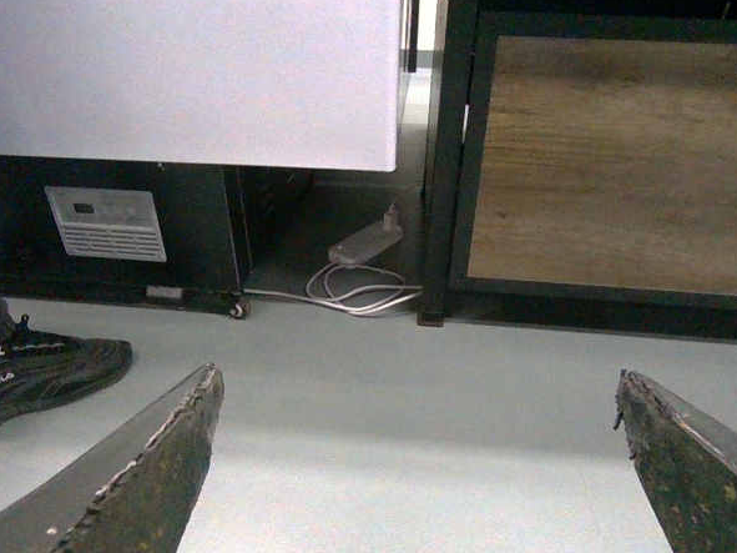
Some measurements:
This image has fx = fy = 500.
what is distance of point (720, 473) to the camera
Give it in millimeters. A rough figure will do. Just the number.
73

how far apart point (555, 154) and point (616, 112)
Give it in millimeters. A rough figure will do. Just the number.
104

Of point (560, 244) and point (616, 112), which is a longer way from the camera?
point (560, 244)

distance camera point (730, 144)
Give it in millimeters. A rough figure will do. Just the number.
756

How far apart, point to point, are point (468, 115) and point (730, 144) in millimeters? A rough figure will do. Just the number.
406

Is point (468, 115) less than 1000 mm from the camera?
yes

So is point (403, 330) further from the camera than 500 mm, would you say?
yes

